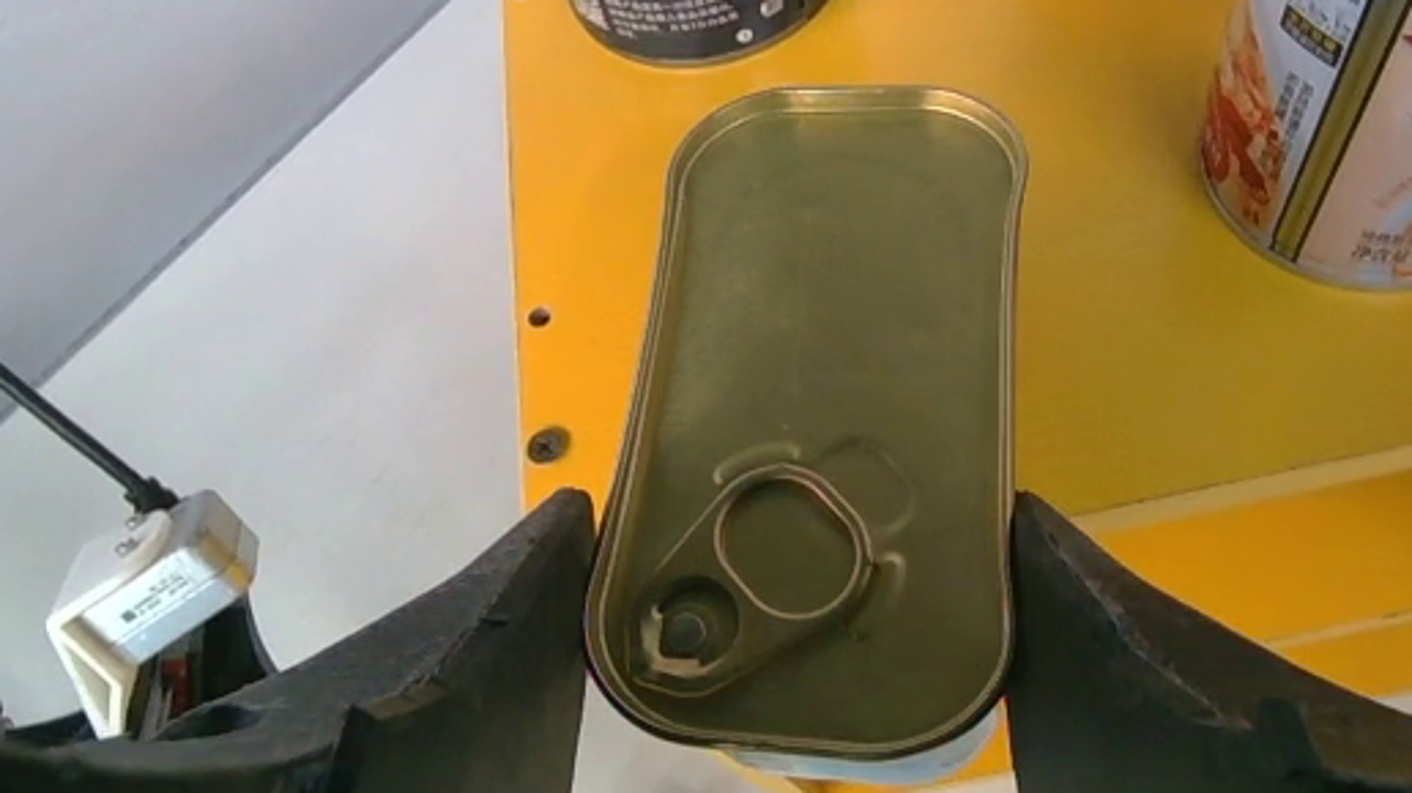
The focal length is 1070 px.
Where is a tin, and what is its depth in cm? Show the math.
Pixel: (800, 597)
Endpoints: (628, 426), (1008, 437)
Apparent span = √((1008 − 628)² + (437 − 426)²) = 380 px
Actual span ≈ 5.0 cm
Depth = focal length × actual span ÷ apparent span = 1070 × 5.0 ÷ 380 = 14.1 cm
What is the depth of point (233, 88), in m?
0.764
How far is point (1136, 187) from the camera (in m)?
0.224
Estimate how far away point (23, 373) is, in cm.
74.3
